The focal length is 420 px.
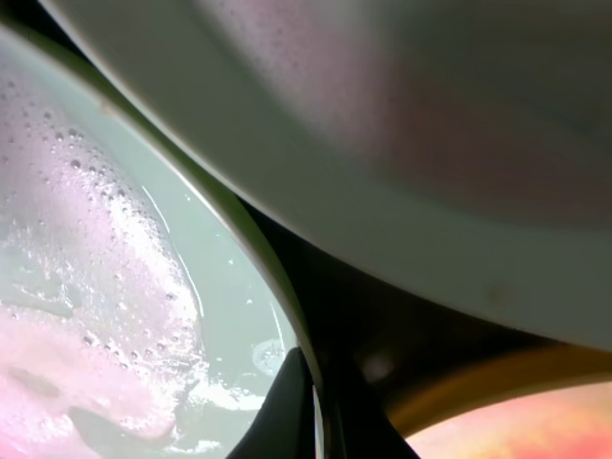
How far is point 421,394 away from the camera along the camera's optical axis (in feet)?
0.319

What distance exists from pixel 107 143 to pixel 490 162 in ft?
0.244

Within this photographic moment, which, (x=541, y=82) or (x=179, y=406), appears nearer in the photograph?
(x=541, y=82)

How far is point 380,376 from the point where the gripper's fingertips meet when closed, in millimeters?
19

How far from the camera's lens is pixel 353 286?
9.1 cm

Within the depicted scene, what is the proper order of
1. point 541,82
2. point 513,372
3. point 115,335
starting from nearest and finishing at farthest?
point 541,82 < point 513,372 < point 115,335

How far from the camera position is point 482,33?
0.203 ft

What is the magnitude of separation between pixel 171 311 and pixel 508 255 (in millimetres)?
79

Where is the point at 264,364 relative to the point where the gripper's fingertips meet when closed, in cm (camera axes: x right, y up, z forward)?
(-1.1, 0.0, 1.2)

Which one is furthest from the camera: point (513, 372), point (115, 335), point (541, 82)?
point (115, 335)

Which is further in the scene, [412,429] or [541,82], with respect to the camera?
[412,429]

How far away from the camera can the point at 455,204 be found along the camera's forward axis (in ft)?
0.247

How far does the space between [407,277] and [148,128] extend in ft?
0.189

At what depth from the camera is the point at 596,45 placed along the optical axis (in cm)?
6.0

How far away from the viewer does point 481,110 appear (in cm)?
6.8

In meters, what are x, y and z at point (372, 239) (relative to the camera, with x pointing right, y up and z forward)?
(0.013, -0.002, 0.078)

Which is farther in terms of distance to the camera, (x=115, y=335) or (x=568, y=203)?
(x=115, y=335)

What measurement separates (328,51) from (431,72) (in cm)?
1.7

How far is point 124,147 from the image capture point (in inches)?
3.33

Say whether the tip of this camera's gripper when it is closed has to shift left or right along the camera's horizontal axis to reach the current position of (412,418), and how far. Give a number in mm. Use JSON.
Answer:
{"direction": "right", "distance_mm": 24}

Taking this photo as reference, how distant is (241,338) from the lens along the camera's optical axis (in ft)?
0.341

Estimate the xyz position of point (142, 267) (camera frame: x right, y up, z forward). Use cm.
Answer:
(-3.9, -0.9, 9.9)

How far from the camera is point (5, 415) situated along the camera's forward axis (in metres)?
0.141

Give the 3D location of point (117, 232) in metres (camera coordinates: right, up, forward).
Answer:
(-0.044, -0.001, 0.096)

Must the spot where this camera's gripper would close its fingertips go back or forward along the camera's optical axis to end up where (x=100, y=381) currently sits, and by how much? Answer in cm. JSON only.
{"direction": "forward", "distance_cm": 2.9}

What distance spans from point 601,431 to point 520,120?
0.076 meters
